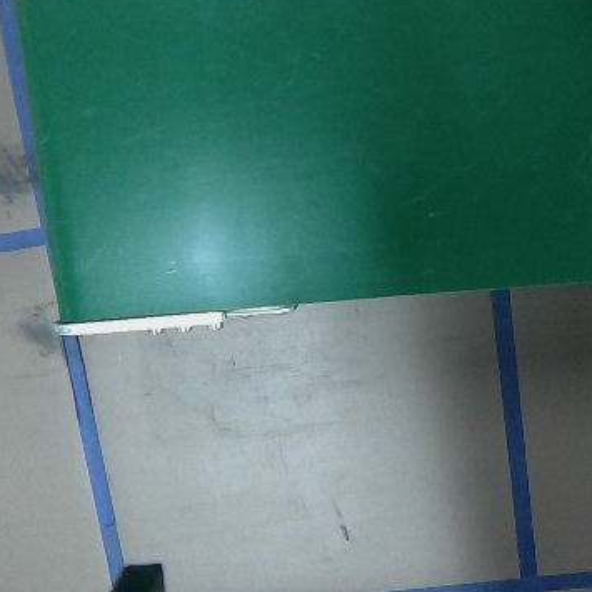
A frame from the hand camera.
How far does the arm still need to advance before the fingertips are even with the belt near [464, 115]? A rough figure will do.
Around 8 inches.

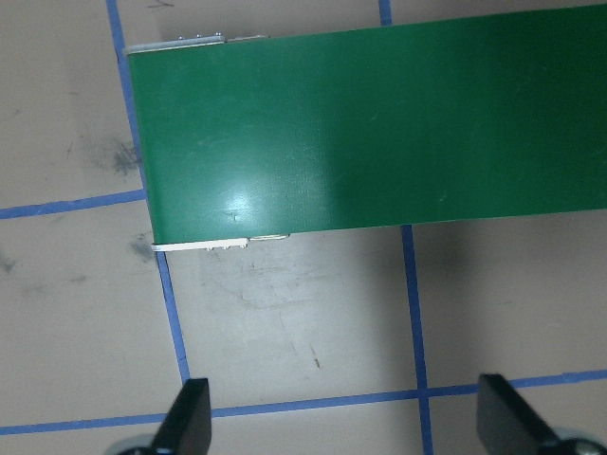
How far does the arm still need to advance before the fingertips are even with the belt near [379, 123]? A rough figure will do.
Around 8 inches.

